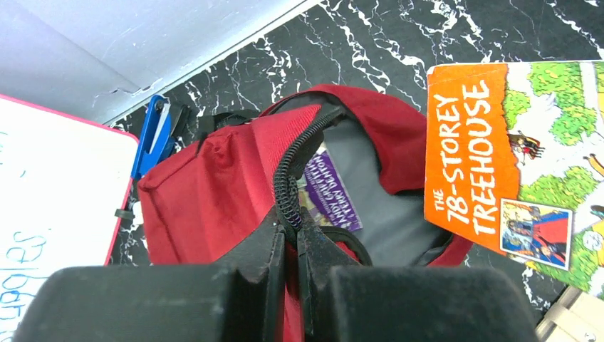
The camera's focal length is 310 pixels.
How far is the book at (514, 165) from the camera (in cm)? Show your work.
Real size ~ 12.7 cm
Endpoints: (514, 63), (514, 259)
Size in the image = 259 - 63 = 196 px
Depth = focal length * real size / size in the image = 310 * 12.7 / 196 = 20.1 cm
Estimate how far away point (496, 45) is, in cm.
43.6
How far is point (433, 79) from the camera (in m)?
0.225
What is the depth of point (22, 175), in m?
0.440
